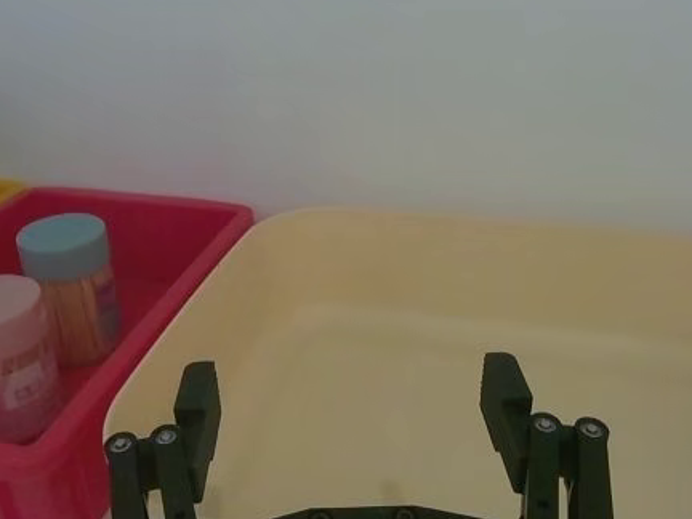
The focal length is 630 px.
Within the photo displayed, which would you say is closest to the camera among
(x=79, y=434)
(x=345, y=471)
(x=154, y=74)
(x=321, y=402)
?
(x=79, y=434)

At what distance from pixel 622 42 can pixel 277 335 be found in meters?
0.262

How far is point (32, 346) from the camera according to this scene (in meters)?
0.295

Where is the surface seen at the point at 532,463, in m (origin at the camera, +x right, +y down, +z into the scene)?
(0.042, 0.046, 0.143)

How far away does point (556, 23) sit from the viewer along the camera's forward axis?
0.345 m

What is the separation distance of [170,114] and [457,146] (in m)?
0.191

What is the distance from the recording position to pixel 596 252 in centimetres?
36.2

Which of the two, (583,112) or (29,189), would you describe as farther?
(29,189)

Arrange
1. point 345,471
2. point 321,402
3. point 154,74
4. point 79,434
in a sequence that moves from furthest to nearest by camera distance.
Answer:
point 154,74 → point 321,402 → point 345,471 → point 79,434

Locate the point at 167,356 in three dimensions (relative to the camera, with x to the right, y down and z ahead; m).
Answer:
(-0.078, 0.042, 0.273)

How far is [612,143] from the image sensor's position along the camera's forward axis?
1.200 feet

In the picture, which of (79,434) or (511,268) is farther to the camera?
(511,268)

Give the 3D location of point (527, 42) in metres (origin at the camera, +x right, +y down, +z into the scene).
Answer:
(0.102, -0.122, 0.352)

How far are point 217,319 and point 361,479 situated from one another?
10.7 centimetres

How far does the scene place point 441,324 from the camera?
1.337ft

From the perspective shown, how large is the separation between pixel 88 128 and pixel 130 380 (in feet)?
0.836

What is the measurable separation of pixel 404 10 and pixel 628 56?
0.414ft

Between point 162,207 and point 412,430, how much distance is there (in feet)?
0.728

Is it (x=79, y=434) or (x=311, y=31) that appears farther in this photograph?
(x=311, y=31)

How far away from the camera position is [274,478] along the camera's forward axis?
308 millimetres

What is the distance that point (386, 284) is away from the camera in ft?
1.345

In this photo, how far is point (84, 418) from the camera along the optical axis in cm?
24.5

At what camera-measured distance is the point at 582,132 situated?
36.6 centimetres
